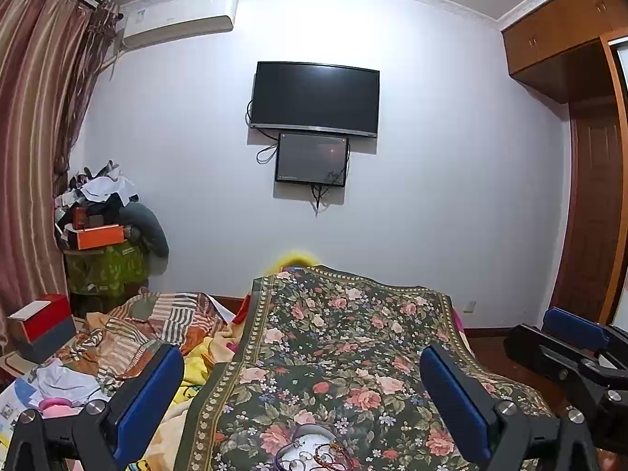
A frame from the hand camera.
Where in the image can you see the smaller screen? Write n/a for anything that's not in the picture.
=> column 311, row 158
